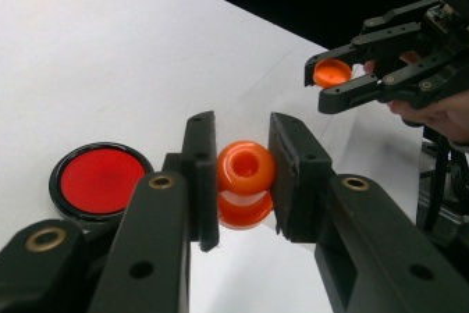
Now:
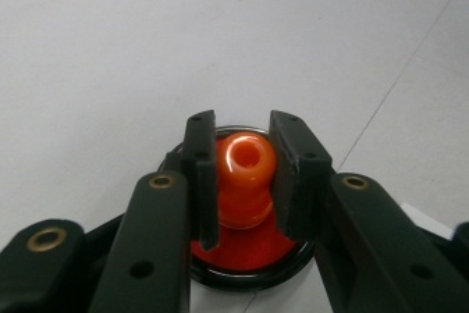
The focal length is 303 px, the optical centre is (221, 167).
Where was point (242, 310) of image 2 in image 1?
hidden
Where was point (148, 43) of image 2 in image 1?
[59, 92]
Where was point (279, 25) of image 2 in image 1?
[150, 90]
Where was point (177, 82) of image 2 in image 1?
[77, 118]
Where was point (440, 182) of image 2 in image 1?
hidden
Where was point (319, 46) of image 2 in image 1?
[173, 104]
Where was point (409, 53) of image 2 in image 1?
[226, 112]
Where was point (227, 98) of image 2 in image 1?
[109, 129]
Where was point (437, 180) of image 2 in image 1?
hidden
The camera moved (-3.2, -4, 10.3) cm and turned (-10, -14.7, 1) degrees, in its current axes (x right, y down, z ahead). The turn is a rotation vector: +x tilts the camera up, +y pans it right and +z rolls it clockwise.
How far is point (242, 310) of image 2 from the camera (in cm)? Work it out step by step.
Match in image 1: hidden, so can't triangulate
Estimated depth ≈ 10.8 cm
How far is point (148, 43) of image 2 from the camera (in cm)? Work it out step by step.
Match in image 1: (59, 92)
Lens distortion: small
Without the rotation = (59, 92) rotated by (10, 14.7, -1) degrees = (141, 45)
Parallax in x = 141 − 148 = -7 px, too small to triangulate
Estimated depth ≈ 17.7 cm
